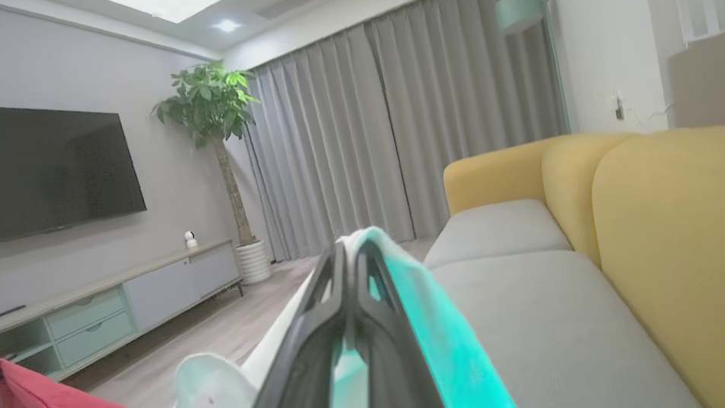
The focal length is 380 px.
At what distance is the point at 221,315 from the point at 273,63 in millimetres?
2532

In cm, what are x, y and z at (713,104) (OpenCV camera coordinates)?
(96.4, -27.4, 104.5)

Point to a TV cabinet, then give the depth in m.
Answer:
(88, 317), 1.922 m

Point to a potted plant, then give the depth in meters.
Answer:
(210, 111), 3.196 meters

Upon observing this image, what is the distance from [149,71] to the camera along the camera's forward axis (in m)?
3.077

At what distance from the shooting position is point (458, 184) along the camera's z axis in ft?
8.763

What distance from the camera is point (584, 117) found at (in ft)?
8.156

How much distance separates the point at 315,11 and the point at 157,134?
1836 mm

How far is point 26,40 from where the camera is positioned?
2229 millimetres

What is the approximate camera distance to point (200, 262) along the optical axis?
8.936ft

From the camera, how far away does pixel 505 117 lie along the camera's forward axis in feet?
10.932

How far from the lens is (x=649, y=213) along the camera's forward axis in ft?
2.486

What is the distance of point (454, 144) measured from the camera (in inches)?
137.45

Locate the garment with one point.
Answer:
[446,354]

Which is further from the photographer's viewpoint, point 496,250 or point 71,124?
point 71,124

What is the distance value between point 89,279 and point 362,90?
2.706m

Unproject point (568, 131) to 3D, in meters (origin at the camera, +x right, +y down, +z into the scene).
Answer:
(1.675, -0.586, 3.141)

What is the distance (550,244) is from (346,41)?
113.94 inches

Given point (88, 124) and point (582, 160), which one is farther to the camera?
point (88, 124)
